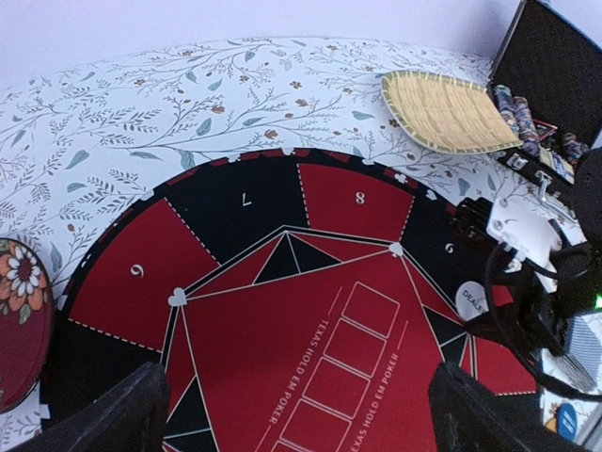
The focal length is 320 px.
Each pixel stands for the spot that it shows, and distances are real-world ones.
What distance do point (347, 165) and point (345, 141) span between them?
3.9cm

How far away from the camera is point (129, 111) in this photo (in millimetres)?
334

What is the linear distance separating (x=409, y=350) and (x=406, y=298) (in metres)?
0.048

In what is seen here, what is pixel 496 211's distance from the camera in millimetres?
196

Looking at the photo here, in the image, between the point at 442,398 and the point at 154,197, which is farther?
the point at 154,197

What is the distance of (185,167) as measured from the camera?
1.010ft

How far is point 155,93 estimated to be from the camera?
0.356 meters

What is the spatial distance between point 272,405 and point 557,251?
248 mm

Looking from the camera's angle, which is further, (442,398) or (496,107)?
(496,107)

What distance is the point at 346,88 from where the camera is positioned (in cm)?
42.5

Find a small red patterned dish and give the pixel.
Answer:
(14, 321)

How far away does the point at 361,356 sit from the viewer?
0.242 meters

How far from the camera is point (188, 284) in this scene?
247mm

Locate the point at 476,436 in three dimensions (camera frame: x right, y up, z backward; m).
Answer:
(0.047, -0.057, -0.063)

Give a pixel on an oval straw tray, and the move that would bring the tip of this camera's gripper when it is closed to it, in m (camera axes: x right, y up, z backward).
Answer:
(447, 113), offset (0.220, 0.213, -0.330)

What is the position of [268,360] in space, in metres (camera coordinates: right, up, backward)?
(-0.023, -0.105, -0.229)

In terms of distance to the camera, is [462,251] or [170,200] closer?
[170,200]

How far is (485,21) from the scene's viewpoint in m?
0.550

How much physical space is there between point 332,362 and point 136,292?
167mm
